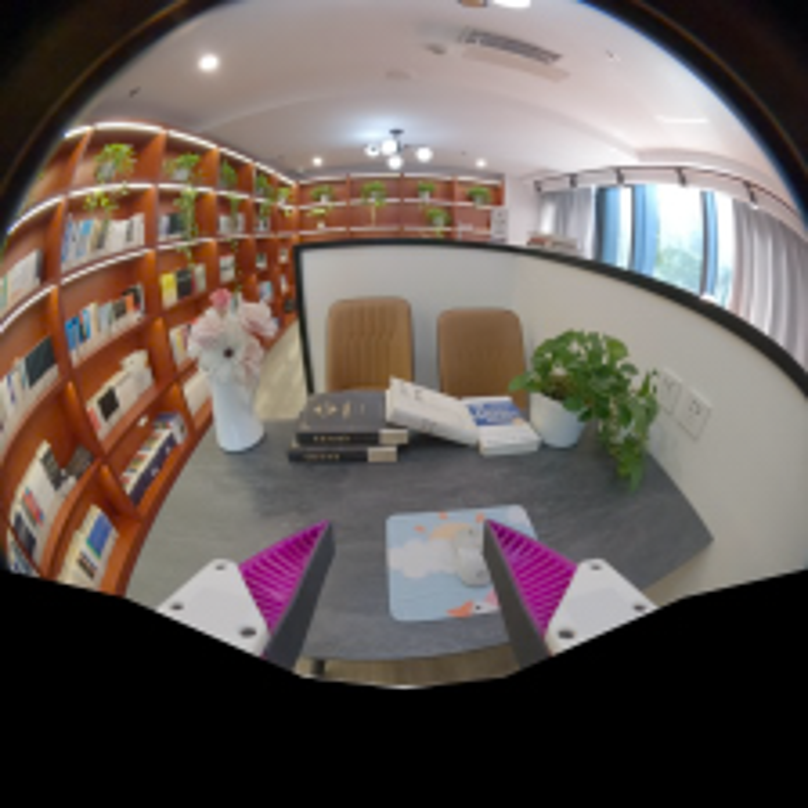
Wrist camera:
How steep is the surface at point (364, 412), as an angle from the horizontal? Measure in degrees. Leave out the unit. 3
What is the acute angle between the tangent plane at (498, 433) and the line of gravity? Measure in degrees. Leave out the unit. 87
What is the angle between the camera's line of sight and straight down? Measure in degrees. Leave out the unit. 60
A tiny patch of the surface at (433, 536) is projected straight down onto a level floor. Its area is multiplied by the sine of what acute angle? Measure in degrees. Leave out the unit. 90
